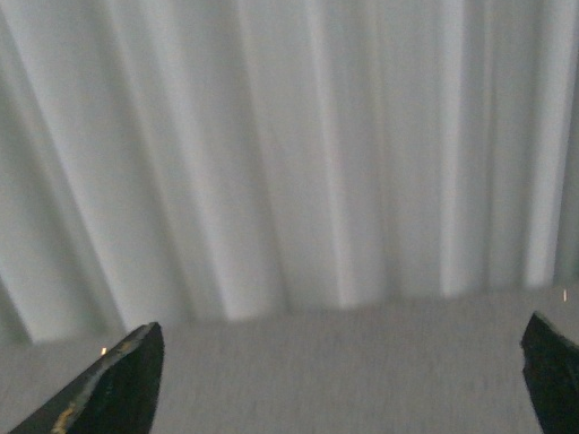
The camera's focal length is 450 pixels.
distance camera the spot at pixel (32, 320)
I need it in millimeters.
650 millimeters.
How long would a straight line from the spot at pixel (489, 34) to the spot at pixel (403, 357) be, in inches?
15.0 inches.
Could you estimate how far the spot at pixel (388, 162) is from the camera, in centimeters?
56.8 centimeters.
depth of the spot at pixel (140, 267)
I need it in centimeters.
62.5 centimeters.
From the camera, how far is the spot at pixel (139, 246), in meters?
0.615 meters.
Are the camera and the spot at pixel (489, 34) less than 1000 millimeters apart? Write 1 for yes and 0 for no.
1
